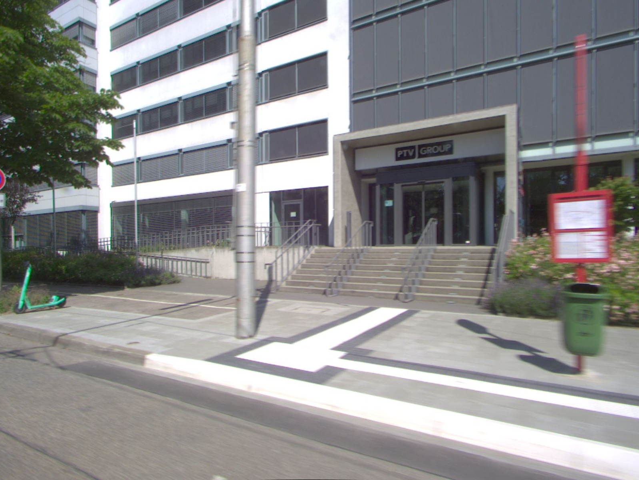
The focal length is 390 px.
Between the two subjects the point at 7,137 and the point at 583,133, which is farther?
the point at 7,137

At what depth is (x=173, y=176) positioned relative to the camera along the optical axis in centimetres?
2432

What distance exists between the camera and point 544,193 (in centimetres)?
1882

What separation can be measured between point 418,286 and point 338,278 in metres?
2.30

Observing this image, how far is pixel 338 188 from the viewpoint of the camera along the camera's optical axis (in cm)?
1554

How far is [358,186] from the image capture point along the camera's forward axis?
16764 millimetres

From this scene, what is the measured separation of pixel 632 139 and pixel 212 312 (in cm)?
1374

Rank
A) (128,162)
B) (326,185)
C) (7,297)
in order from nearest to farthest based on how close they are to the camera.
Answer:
(7,297)
(326,185)
(128,162)

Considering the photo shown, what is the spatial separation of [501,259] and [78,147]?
11186 mm

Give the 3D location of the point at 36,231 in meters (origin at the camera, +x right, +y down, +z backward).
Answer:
(-22.22, -0.68, -30.08)

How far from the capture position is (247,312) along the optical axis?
20.1 ft

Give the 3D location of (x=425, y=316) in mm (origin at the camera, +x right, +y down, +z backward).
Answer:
(2112, 1459, -7828)

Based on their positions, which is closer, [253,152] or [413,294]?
[253,152]

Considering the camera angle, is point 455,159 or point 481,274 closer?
point 481,274

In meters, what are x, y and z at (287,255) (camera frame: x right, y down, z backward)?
(-1.22, 0.56, -14.81)

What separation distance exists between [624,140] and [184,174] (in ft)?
69.5

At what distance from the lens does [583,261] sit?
4328mm

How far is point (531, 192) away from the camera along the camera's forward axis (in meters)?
19.1

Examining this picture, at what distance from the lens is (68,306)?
32.3 ft

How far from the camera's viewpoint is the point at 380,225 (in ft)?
51.6

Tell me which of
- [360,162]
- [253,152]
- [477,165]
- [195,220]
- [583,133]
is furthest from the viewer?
[195,220]

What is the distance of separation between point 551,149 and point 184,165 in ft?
63.1

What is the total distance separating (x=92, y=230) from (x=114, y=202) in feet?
8.00
